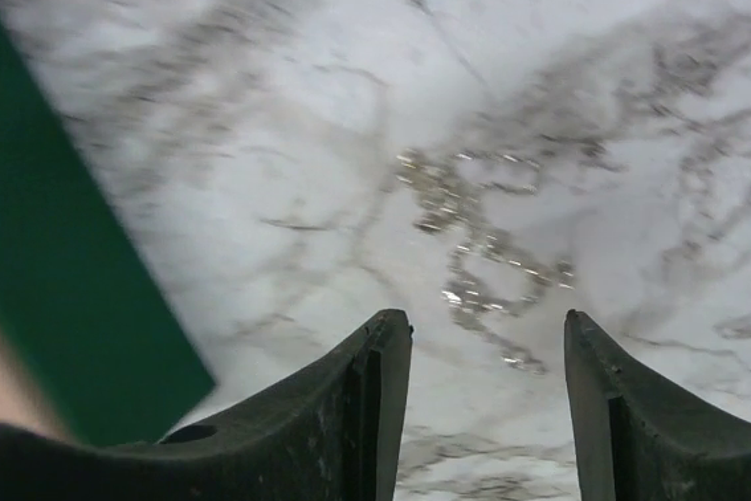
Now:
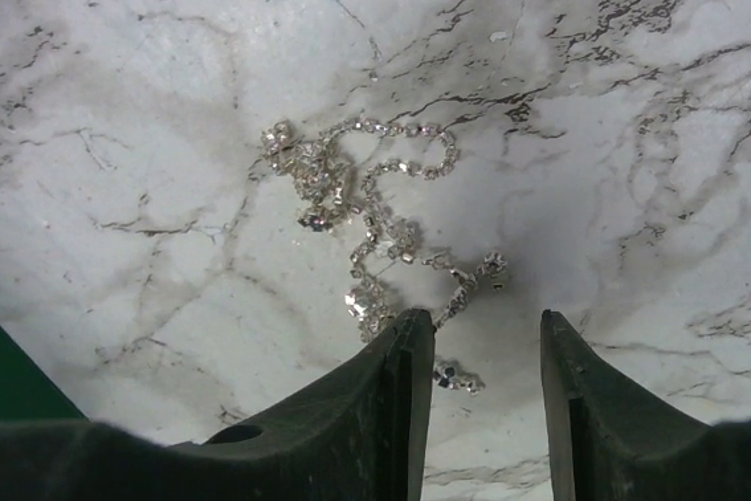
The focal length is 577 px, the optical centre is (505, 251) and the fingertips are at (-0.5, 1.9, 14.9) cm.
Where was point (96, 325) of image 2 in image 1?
[240, 301]
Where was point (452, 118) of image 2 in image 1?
[541, 152]
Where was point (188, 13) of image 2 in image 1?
[357, 68]
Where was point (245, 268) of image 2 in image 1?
[366, 261]
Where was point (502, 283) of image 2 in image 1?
[569, 283]
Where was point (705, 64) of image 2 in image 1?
[734, 121]
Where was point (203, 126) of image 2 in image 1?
[354, 149]
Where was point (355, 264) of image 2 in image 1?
[454, 261]
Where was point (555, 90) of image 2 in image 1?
[620, 135]
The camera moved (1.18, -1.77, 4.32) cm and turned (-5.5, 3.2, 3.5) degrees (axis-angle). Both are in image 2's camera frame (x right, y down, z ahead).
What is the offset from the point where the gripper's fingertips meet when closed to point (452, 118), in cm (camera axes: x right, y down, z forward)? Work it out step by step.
Match in image 1: (541, 152)
Lens distortion: small
With the camera's turn undone = (541, 152) rotated by (5.5, -3.2, -3.5) degrees = (501, 93)
Shift in x = 501 - 452 = 49 px
Pixels from centre = 501 - 505 = -4 px
Depth = (focal length * move right - pixels from centre * move ahead) / shift = (577 * 1.18 - (-4) * 4.32) / 49 = (680.86 - (-17.28)) / 49 = 698.14 / 49 = 14.2 cm
Right of the camera = (x - centre x) * depth / focal length = (452 - 505) * 14.2 / 577 = -1.3 cm
Down from the camera = (y - centre y) * depth / focal length = (118 - 251) * 14.2 / 577 = -3.3 cm
Offset = (right, down, depth) - fingertips = (-1.3, -3.3, 14.2) - (-0.5, 1.9, 14.9) = (-0.8, -5.2, -0.7) cm
Would closing now pinch that exact spot? no
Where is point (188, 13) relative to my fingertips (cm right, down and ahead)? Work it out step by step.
Match in image 1: (357, 68)
Lens distortion: small
With the camera's turn undone = (357, 68) rotated by (5.5, -3.2, -3.5) degrees = (303, 12)
Shift in x = 303 - 188 = 115 px
Pixels from centre = 303 - 505 = -202 px
Depth = (focal length * move right - pixels from centre * move ahead) / shift = (577 * 1.18 - (-202) * 4.32) / 115 = (680.86 - (-872.64)) / 115 = 1553.5 / 115 = 13.5 cm
Right of the camera = (x - centre x) * depth / focal length = (188 - 505) * 13.5 / 577 = -7.4 cm
Down from the camera = (y - centre y) * depth / focal length = (13 - 251) * 13.5 / 577 = -5.6 cm
Offset = (right, down, depth) - fingertips = (-7.4, -5.6, 13.5) - (-0.5, 1.9, 14.9) = (-6.9, -7.5, -1.4) cm
Would closing now pinch that exact spot? no
